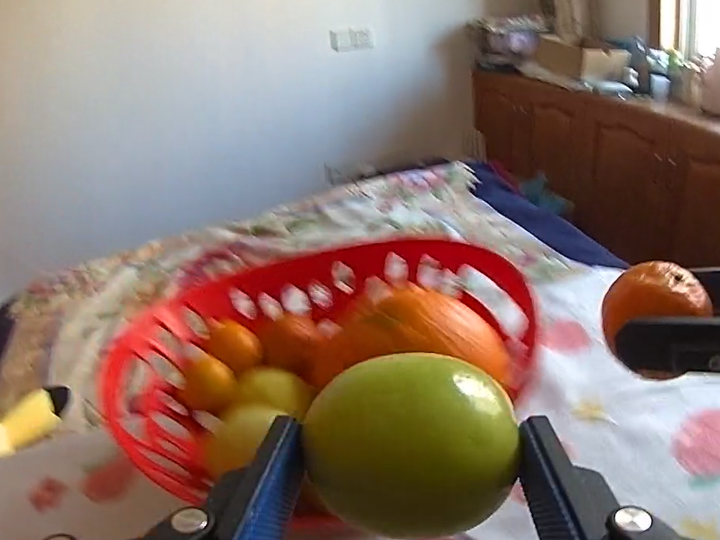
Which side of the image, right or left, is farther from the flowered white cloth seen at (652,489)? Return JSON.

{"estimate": "left"}

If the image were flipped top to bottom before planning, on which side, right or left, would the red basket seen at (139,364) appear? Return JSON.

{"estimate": "left"}

